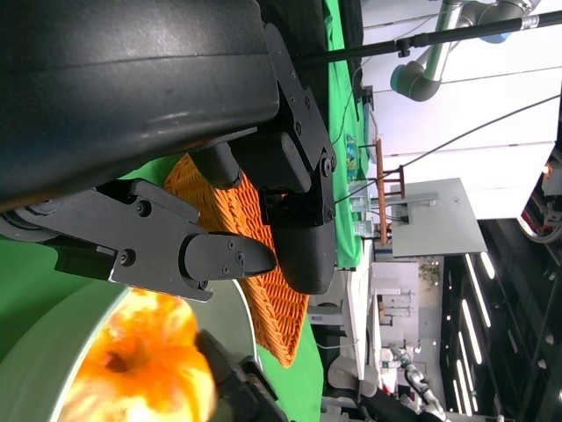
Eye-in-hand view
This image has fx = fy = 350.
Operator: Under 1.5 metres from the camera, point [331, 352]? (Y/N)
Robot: N
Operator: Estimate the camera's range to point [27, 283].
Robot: Maybe 0.21 metres.
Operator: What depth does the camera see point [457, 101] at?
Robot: Depth: 2.03 metres.
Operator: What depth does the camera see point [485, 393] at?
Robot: Estimated at 5.41 metres.
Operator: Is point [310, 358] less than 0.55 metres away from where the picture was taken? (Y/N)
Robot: N
